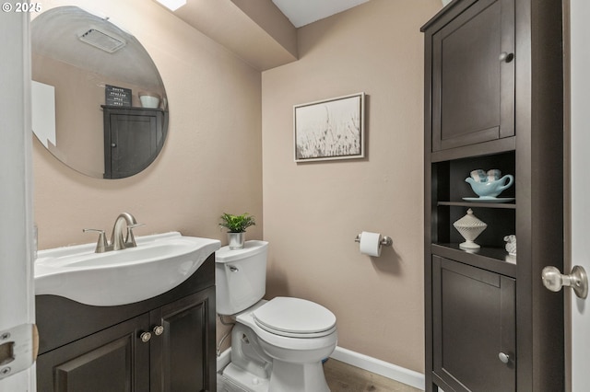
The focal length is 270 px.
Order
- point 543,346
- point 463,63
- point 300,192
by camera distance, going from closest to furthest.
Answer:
1. point 543,346
2. point 463,63
3. point 300,192

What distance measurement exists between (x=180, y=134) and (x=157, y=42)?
473mm

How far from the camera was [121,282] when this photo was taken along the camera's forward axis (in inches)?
33.6

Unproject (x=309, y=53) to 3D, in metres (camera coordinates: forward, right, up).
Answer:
(1.90, 0.10, 1.01)

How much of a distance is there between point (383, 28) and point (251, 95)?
3.20ft

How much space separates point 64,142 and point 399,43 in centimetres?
176

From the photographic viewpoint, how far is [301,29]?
193 cm

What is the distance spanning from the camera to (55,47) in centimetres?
107

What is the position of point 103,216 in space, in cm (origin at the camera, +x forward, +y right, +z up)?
(119, -84, -9)

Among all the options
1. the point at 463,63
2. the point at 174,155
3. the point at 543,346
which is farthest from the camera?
the point at 174,155

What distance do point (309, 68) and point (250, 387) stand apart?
2040 millimetres

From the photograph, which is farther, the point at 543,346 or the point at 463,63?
the point at 463,63

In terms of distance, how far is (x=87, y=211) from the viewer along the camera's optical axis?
1.14 metres

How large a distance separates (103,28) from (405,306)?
82.5 inches

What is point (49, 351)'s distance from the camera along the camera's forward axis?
76 centimetres

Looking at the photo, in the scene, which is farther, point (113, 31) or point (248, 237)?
point (248, 237)

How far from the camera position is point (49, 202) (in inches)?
40.5

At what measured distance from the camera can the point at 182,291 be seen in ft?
3.66

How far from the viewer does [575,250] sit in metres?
0.59

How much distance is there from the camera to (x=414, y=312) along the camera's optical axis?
158 centimetres

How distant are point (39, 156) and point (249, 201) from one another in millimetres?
1177

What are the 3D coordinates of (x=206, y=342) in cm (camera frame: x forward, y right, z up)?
(122, -40, -67)

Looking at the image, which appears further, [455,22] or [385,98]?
[385,98]
